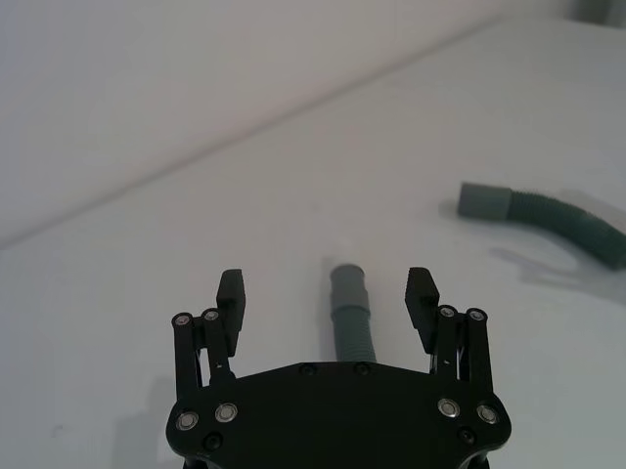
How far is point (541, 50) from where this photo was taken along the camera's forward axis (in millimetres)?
565

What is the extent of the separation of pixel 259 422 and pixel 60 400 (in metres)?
0.235

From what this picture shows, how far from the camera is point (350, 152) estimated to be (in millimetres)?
426

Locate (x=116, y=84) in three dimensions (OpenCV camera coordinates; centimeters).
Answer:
(-17.2, -13.4, 33.6)

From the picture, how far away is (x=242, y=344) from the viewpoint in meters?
0.275

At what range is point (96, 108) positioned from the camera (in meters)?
0.335

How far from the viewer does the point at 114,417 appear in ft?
0.811

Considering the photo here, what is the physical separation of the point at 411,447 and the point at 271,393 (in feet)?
0.131

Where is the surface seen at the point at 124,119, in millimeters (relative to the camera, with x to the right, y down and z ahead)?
(-175, -109, 356)

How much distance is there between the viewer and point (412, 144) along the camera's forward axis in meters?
0.422

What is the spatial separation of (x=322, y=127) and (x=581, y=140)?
0.897ft

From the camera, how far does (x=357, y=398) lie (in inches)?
4.27

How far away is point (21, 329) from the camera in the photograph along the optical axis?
308mm

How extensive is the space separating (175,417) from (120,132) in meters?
0.328

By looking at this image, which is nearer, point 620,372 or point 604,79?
point 620,372

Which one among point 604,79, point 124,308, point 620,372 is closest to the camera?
point 620,372

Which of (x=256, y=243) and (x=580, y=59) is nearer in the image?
(x=256, y=243)

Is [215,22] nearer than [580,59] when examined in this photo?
Yes

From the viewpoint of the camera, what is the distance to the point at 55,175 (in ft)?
1.113

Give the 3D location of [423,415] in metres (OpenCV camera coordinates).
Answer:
(0.030, 0.048, 0.103)

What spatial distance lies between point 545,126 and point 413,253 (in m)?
0.229

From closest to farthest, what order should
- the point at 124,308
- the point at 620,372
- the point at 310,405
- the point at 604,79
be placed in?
the point at 310,405, the point at 620,372, the point at 124,308, the point at 604,79

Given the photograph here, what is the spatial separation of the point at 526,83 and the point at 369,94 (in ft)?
0.650
